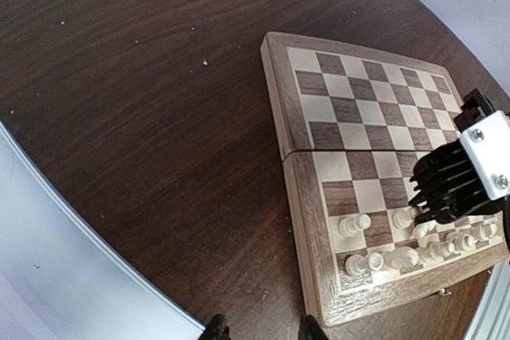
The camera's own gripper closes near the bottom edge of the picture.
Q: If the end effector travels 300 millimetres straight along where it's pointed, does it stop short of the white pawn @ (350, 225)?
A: no
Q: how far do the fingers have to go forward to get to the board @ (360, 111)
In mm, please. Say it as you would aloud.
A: two hundred twenty-eight millimetres
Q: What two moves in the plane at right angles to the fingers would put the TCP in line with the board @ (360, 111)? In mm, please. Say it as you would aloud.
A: ninety-six millimetres right, then twenty millimetres up
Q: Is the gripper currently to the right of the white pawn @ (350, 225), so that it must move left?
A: no
